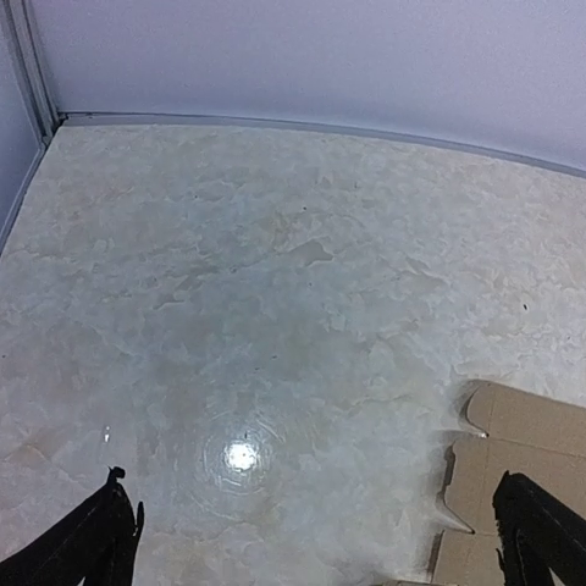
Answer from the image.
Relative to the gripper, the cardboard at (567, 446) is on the right.
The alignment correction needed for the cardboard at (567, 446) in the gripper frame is 0.26 m right and 0.21 m down.
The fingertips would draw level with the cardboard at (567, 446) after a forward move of 0.19 m.
